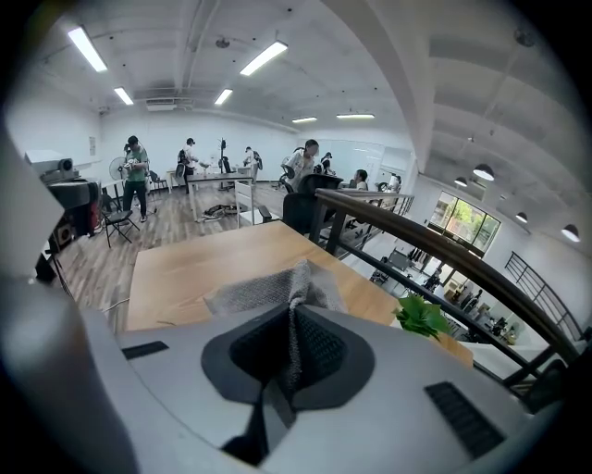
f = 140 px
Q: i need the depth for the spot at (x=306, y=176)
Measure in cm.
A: around 86.0 cm
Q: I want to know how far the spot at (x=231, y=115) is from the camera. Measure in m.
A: around 3.929 m
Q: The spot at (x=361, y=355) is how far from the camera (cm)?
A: around 4.8 cm
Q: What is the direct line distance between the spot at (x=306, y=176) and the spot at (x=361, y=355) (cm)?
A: around 92.3 cm
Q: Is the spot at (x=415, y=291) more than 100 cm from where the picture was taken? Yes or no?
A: no
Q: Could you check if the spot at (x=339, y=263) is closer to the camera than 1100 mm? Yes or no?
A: yes
